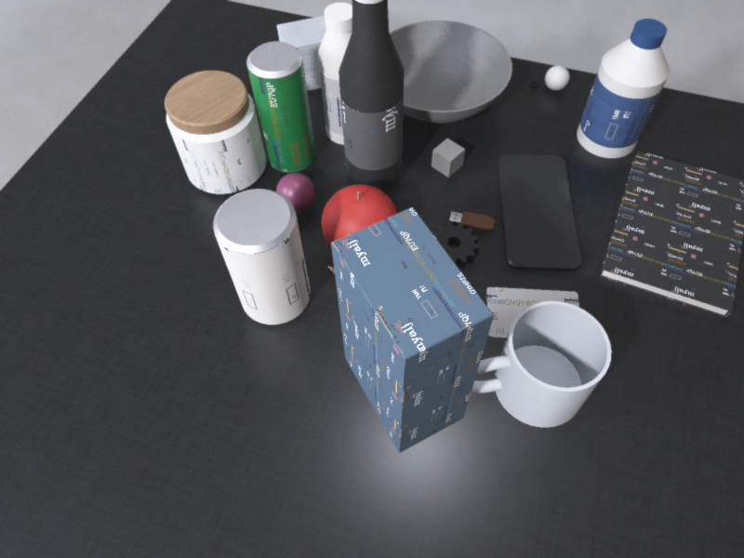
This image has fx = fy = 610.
A string stretched from the ball at column 297, row 190 to the gear at column 460, row 240 would measure 17.1cm.
The gear at column 460, row 240 is at a depth of 60.6cm.
The distance from the camera to the can at column 264, row 255 is 47.7cm.
Between the ball at column 297, row 190 and the surface at column 61, row 29, the object deeper in the scene is the surface at column 61, row 29.
The distance from the can at column 264, row 255 to the book at column 678, row 233 is 40.9cm.
